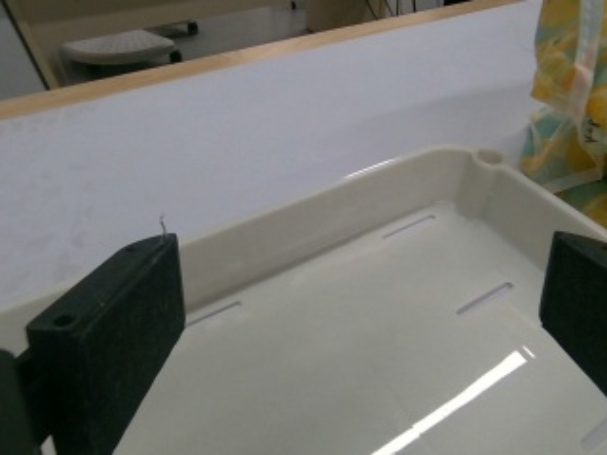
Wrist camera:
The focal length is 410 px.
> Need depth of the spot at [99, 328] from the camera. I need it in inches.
approx. 2.5 in
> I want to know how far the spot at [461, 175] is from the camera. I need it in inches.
approx. 8.5 in
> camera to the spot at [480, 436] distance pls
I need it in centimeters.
approx. 14.5 cm
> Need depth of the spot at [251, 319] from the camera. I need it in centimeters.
approx. 18.4 cm
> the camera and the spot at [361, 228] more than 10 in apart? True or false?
false
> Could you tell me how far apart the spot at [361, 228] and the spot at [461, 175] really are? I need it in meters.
approx. 0.061 m
